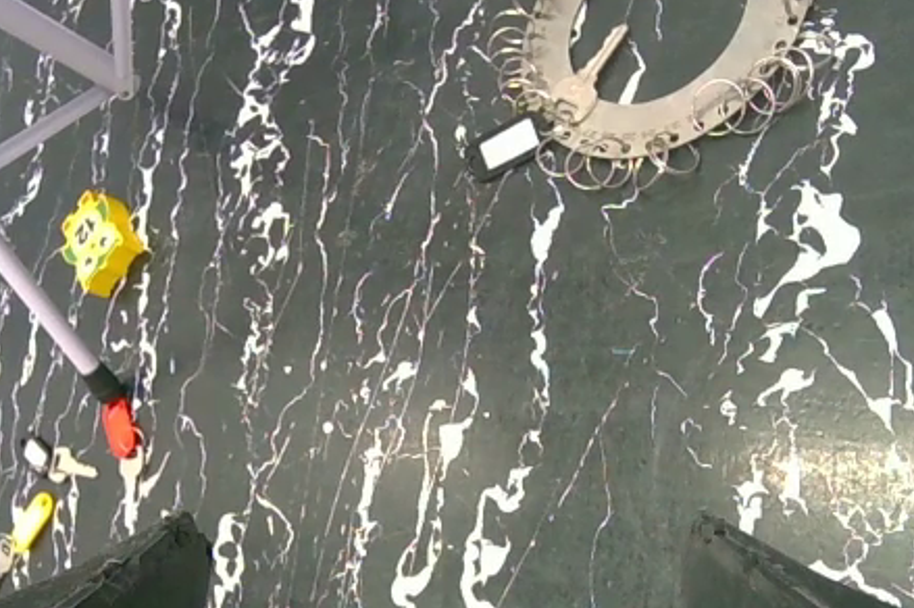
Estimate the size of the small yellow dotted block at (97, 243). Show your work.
Physical size ≈ 5.9 cm
Endpoints: (75, 273), (126, 207)
Apparent size = √((126 - 75)² + (273 - 207)²) = 83 px
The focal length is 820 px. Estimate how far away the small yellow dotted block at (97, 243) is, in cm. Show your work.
Distance from the camera = focal length × physical size / apparent size = 820 × 5.9 / 83 = 58.3 cm
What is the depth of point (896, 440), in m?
0.301
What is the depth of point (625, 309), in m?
0.368
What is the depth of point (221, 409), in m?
0.497
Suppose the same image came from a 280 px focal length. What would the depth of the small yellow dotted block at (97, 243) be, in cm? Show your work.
Distance from the camera = focal length × physical size / apparent size = 280 × 5.9 / 83 = 19.9 cm
